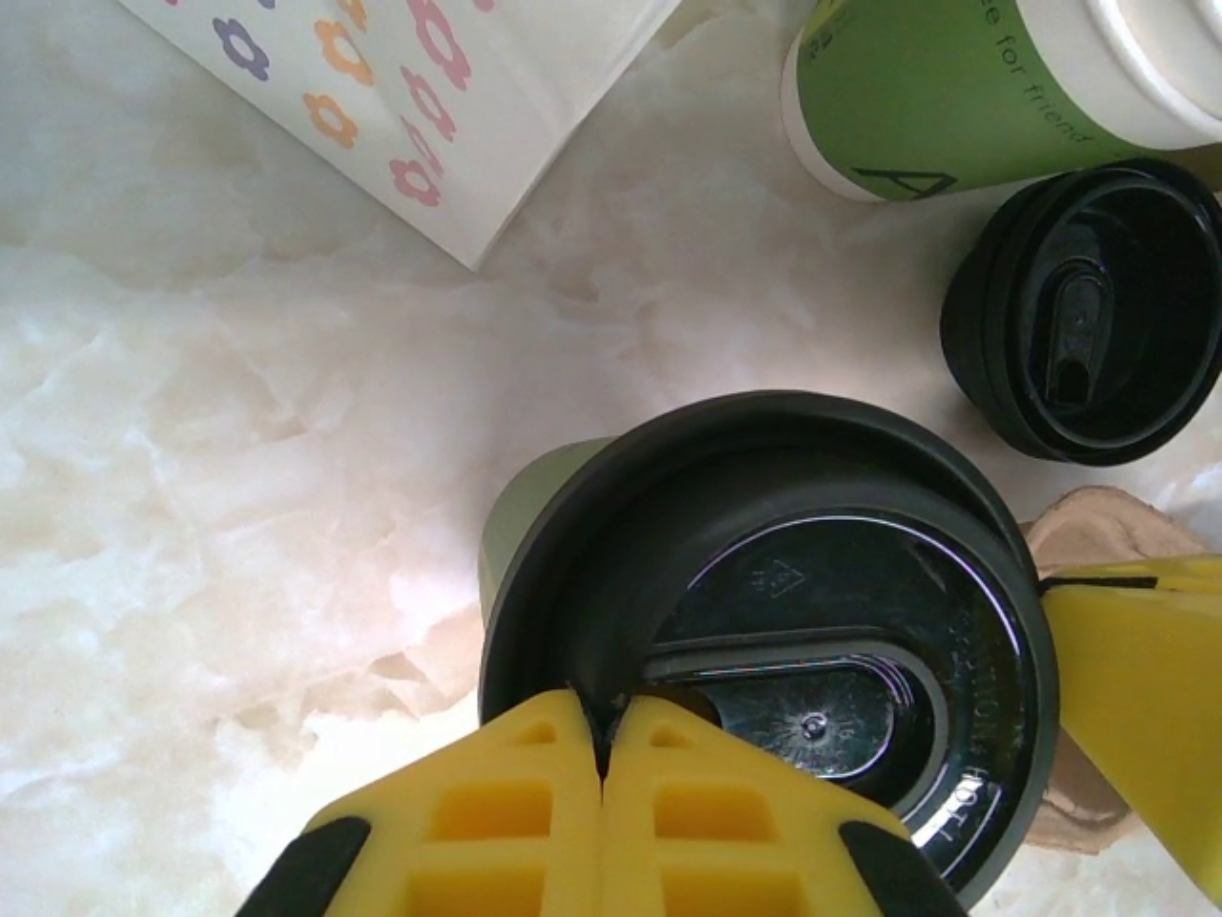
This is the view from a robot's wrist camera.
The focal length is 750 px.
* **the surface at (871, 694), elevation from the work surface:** 0.118 meters
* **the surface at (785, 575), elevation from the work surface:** 0.120 meters
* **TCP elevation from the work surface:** 0.121 meters
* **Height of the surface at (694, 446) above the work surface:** 0.113 meters
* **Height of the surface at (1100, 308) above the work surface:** 0.020 meters
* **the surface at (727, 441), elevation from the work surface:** 0.113 meters
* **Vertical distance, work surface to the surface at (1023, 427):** 0.032 meters
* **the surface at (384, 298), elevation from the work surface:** 0.000 meters
